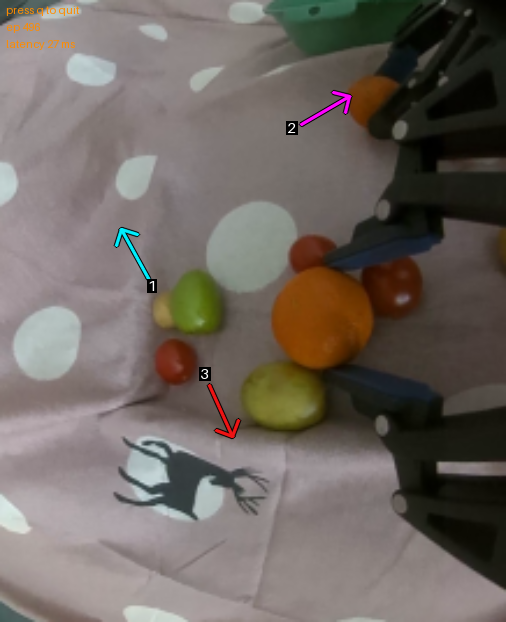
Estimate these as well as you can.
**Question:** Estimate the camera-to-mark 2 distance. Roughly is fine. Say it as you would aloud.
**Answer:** thirteen centimetres

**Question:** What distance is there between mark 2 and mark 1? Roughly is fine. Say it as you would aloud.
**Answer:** twenty-two centimetres

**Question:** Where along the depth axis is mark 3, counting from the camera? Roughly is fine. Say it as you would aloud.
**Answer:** twelve centimetres

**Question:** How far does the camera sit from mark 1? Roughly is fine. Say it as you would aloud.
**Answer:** twenty-three centimetres

